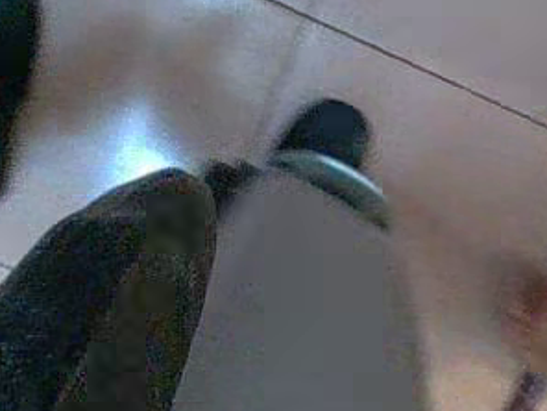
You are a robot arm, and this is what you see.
Let me know the depth of the point at 154,223. Roughly is fine.
Roughly 8 centimeters.
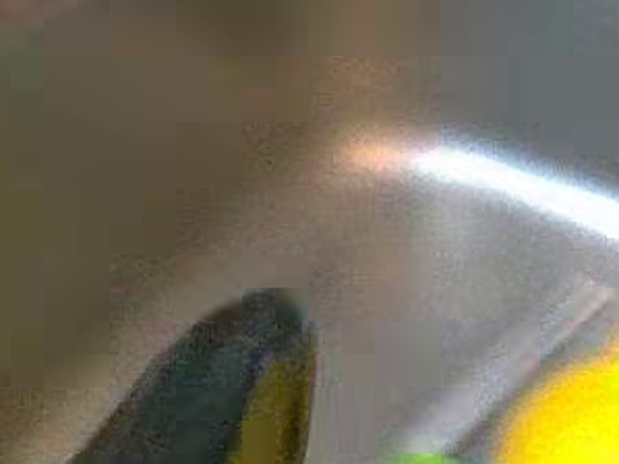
Let me know the depth of the point at 263,243. Roughly is fine.
Roughly 34 centimeters.
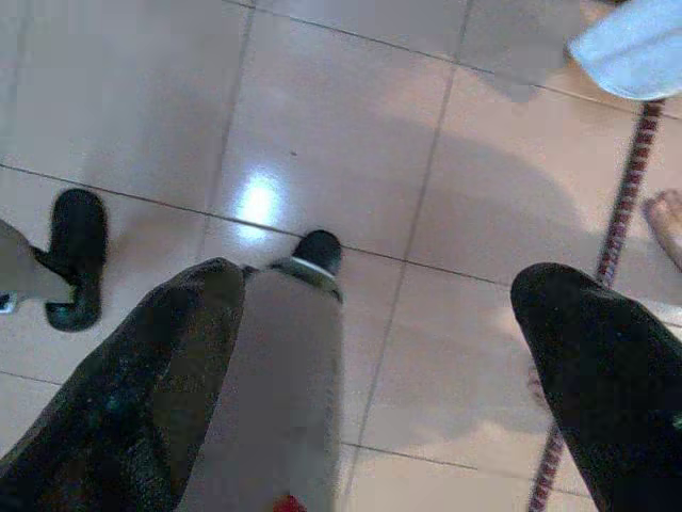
Let me know the depth of the point at 447,191. Roughly is fine.
Roughly 61 centimeters.
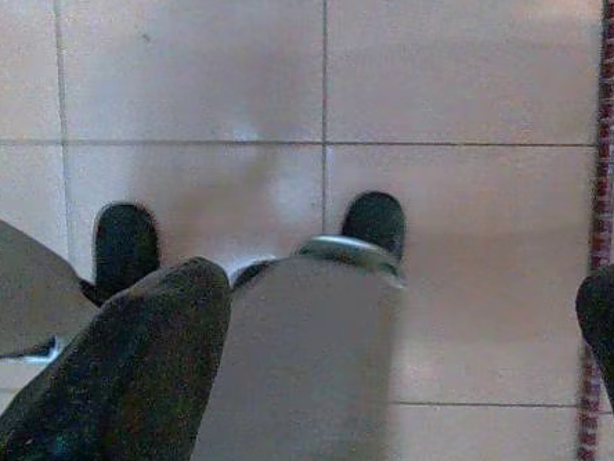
Let me know the depth of the point at 407,42. Roughly is fine.
Roughly 59 centimeters.
